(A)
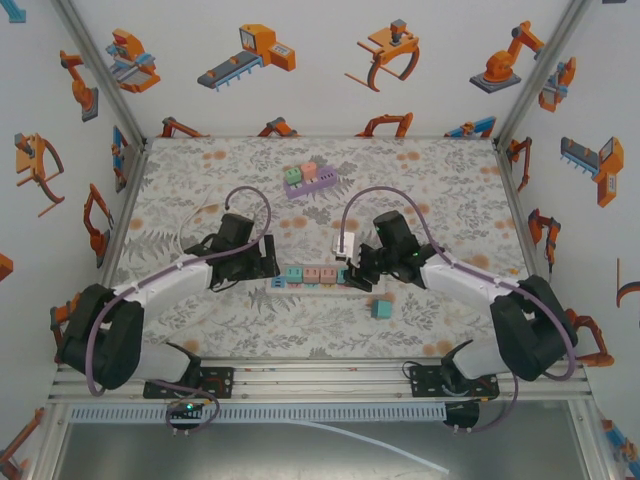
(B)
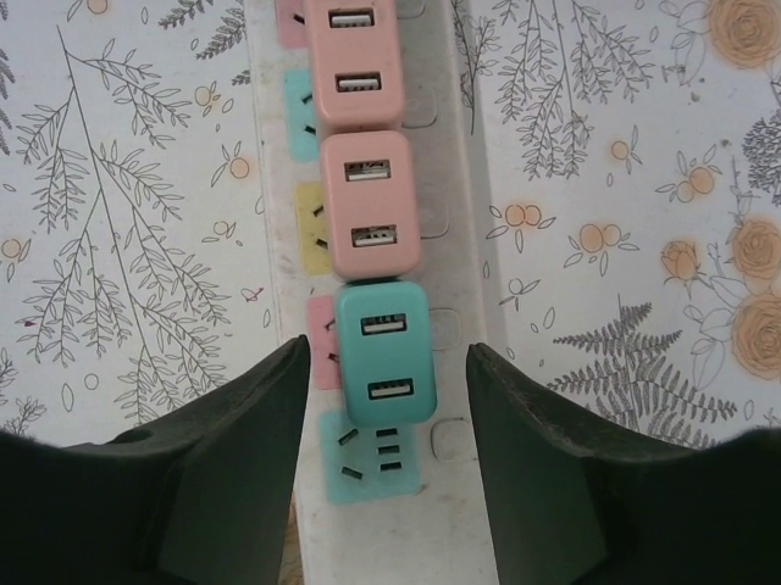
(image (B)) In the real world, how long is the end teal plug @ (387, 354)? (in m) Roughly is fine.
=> ~0.04 meters
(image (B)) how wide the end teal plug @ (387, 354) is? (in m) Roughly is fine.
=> ~0.03 meters
